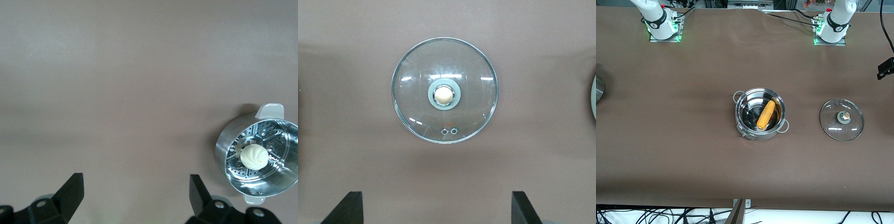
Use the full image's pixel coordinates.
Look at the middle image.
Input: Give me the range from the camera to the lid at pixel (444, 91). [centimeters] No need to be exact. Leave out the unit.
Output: 51
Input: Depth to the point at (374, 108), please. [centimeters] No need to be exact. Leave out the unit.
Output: 58
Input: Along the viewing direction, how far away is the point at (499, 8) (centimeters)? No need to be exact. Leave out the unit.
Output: 53
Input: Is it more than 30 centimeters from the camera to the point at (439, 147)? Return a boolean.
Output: True
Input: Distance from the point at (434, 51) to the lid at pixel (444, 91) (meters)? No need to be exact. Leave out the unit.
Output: 0.10
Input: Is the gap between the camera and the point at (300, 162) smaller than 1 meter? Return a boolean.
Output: True
